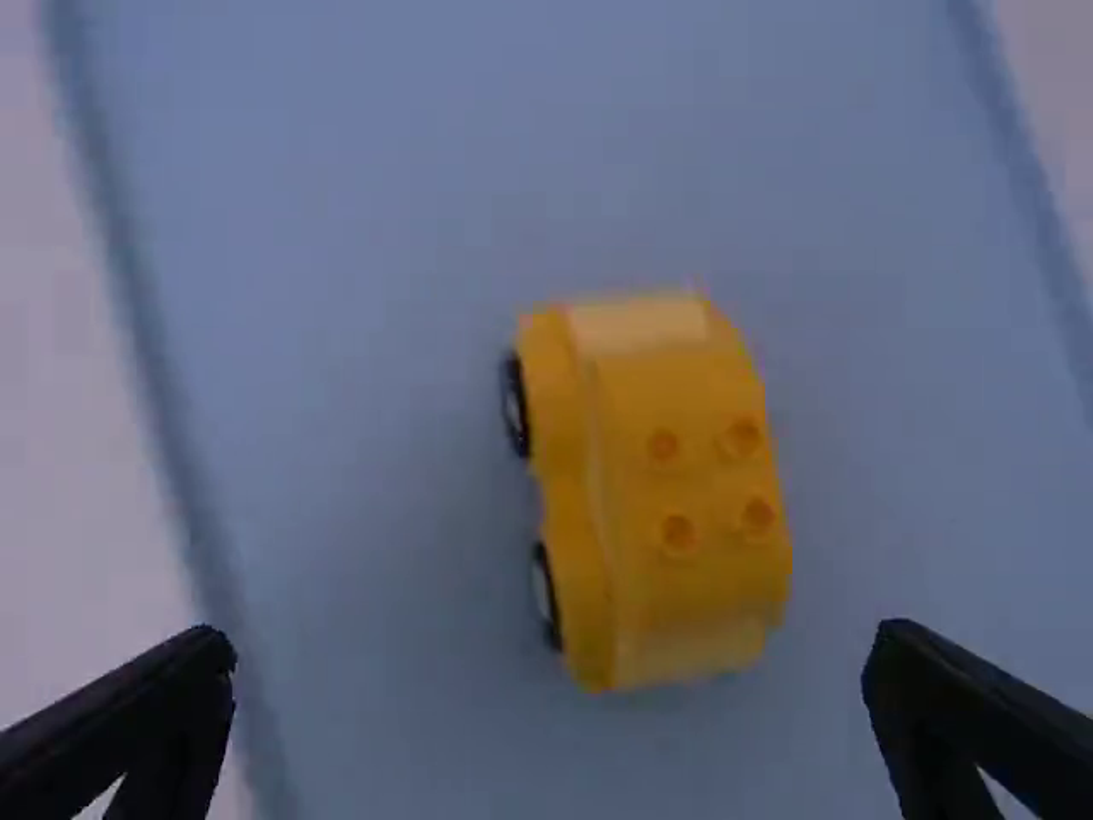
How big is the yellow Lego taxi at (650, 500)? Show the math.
Actual size ~ 8.4 cm
Opposite edges: (615, 299), (681, 679)
Apparent size = sqrt((681 - 615)**2 + (679 - 299)**2) = 386 px
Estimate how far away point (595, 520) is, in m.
0.143
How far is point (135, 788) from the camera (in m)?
0.081
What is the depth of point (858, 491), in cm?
19.4
